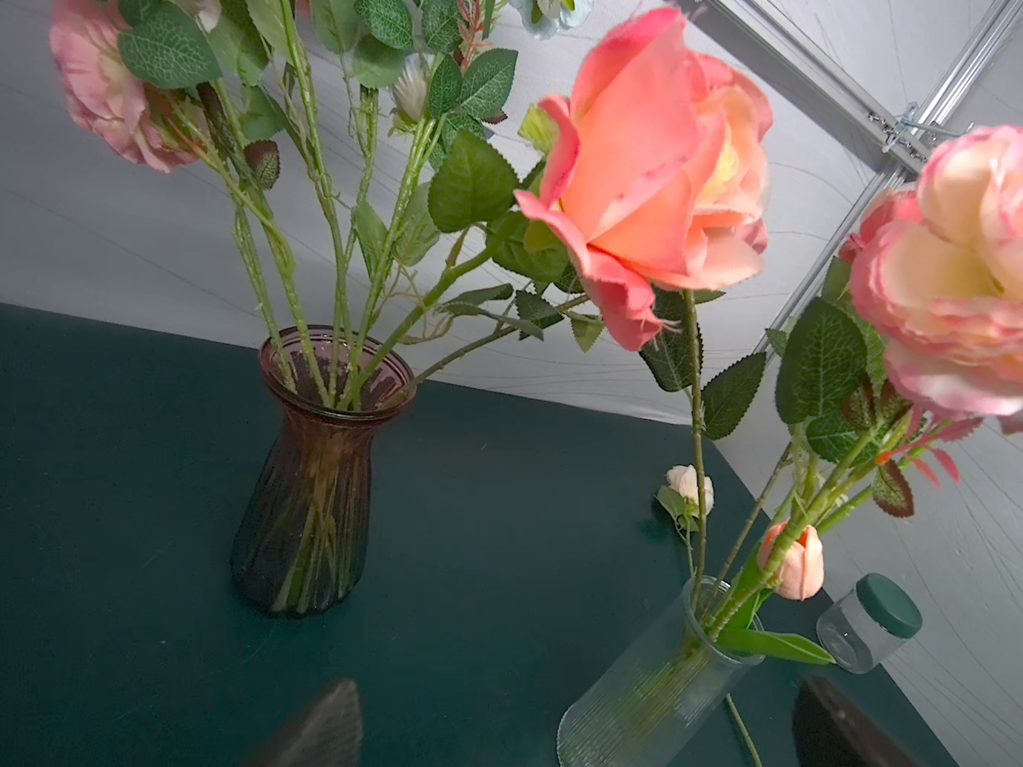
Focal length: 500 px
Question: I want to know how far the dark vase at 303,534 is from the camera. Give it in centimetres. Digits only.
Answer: 38.0

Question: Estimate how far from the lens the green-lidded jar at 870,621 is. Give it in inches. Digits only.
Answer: 25.7

